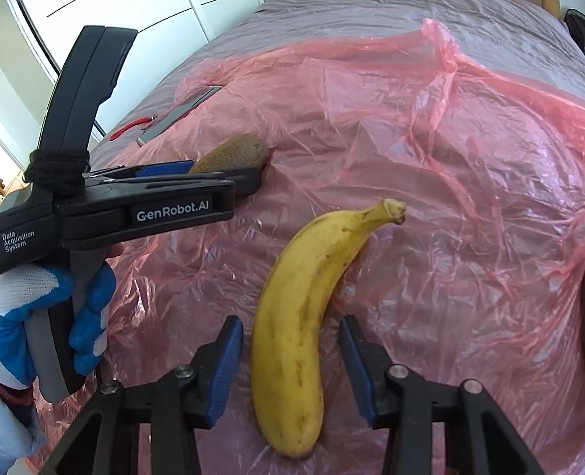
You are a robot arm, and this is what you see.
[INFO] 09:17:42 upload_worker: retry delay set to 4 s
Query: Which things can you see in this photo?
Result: A banana, pink plastic sheeting, black gripper fingers, a black device labelled GenRobot, a blue and white glove, a brown rounded object and grey fabric.
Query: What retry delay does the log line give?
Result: 4 s
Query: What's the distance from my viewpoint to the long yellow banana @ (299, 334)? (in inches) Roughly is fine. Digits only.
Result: 4
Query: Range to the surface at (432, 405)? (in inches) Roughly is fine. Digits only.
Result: 2
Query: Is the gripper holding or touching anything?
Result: The gripper's open fingers are on either side of the banana, but they don't appear to be gripping it.
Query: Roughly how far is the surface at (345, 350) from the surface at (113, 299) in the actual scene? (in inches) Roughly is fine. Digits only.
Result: 7
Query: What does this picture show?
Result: A close-up from a gripper camera shows a piece of fruit lying on a crumpled sheet of translucent pink plastic, with a gloved hand and a black handheld device at the left.
